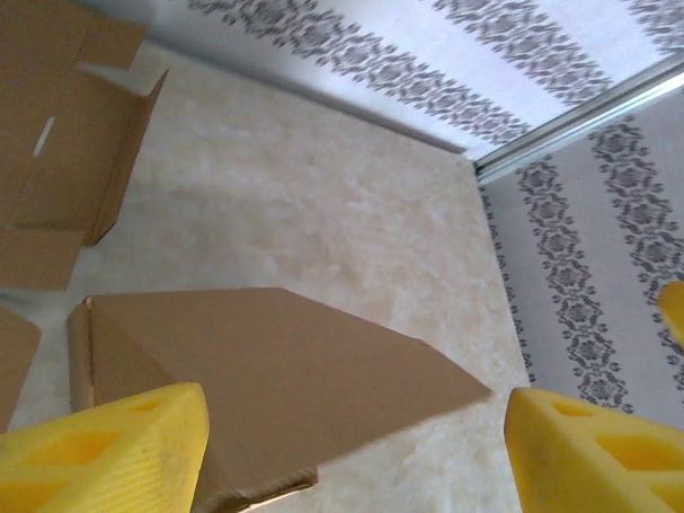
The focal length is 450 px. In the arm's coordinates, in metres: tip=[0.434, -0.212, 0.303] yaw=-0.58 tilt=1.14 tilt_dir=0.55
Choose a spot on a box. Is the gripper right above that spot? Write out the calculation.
Box: at (307, 382)
Spot straight below the gripper: (51, 459)
Gap right in the picture ≈ 0.057 m
Gap up in the picture ≈ 0.029 m
Picture right, in the arm's axes = (cos(yaw), sin(yaw)) = (cos(-0.58), sin(-0.58)) = (0.836, -0.548)
Picture up, in the arm's axes = (-sin(yaw), cos(yaw)) = (0.548, 0.836)
Move = gap right × picture right + gap up × picture up = 0.057 × (0.836, -0.548) + 0.029 × (0.548, 0.836) = (0.064, -0.007) m
New position = tip + move = (0.434, -0.212) + (0.064, -0.007) = (0.498, -0.219) m
Distance to move = √(0.064² + (-0.007)²) = 0.064 m
Lined up (within 0.02 m)? 0.064 ≥ 0.02, so no
